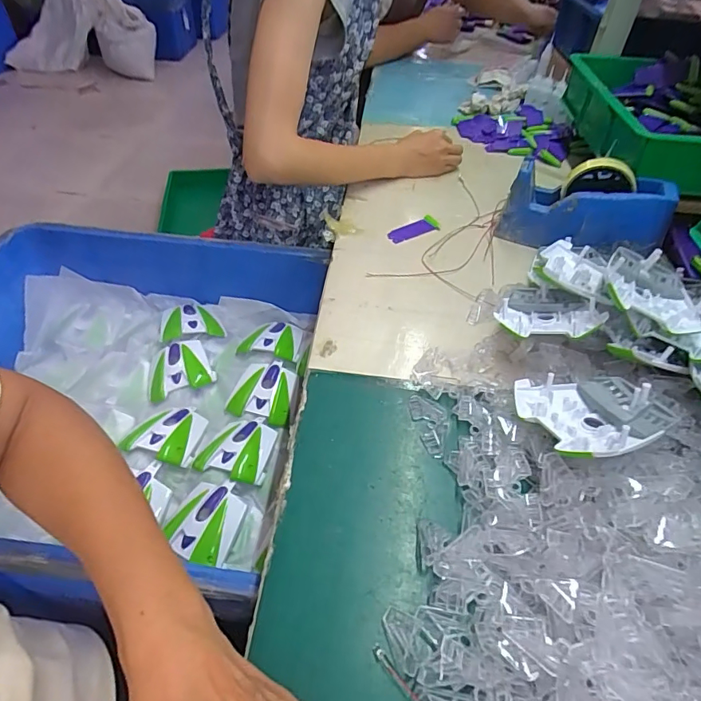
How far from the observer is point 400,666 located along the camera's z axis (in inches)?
11.93

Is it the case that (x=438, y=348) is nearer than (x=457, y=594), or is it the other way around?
(x=457, y=594)

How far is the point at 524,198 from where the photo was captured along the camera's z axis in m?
0.617

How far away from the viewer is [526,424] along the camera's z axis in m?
0.405

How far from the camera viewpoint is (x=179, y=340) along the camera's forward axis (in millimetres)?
715

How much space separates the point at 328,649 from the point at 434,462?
0.165 metres

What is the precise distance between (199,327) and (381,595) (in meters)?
0.529

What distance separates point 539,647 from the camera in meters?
0.278

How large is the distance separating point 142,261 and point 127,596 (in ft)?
2.019

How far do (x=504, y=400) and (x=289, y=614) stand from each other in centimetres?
25.6

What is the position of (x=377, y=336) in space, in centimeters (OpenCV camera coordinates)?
(3.0, -1.6, 51.2)

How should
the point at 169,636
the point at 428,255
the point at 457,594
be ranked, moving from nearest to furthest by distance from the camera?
the point at 169,636
the point at 457,594
the point at 428,255

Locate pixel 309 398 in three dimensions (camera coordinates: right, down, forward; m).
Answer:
(-0.040, 0.046, 0.452)

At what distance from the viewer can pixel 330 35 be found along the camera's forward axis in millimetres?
662

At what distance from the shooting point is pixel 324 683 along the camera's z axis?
303 millimetres

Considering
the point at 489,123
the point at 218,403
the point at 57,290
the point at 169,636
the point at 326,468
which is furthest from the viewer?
the point at 489,123

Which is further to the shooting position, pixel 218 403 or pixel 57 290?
pixel 57 290

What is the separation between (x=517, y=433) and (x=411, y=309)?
20.4 centimetres

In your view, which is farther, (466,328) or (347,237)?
(347,237)

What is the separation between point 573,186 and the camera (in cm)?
60.9

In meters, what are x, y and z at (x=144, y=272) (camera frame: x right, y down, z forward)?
(-0.345, -0.131, 0.782)

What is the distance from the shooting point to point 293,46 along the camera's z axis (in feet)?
2.079

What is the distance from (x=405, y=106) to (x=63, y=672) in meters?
1.109
